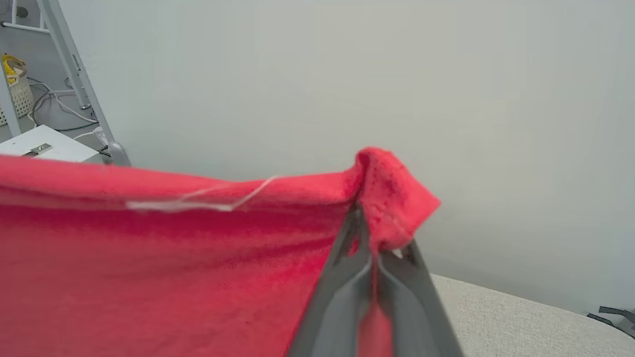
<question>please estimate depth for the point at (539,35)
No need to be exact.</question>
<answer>16 inches</answer>
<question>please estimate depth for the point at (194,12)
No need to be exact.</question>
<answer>24 inches</answer>
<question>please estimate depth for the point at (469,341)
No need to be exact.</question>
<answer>16 inches</answer>
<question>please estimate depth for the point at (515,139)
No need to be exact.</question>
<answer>20 inches</answer>
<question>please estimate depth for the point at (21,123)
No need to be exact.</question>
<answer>52 inches</answer>
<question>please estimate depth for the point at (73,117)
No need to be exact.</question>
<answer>59 inches</answer>
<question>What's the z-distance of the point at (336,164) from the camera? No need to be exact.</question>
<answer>26 inches</answer>
